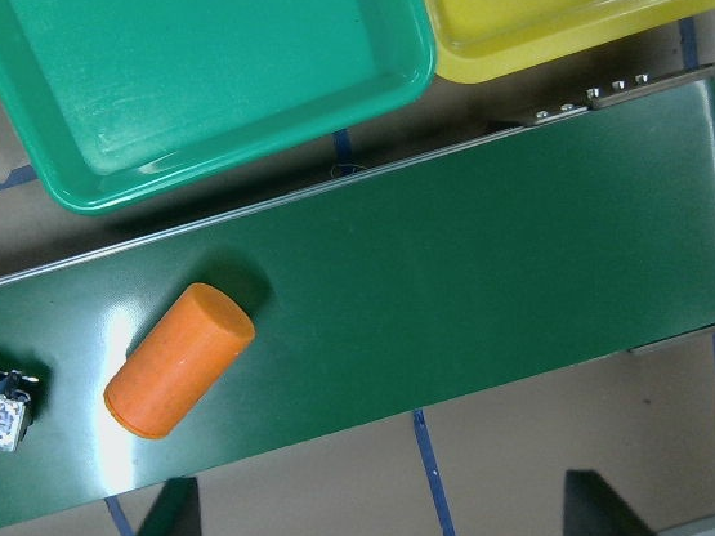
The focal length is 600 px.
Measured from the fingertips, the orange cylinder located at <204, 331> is 181 millimeters away.
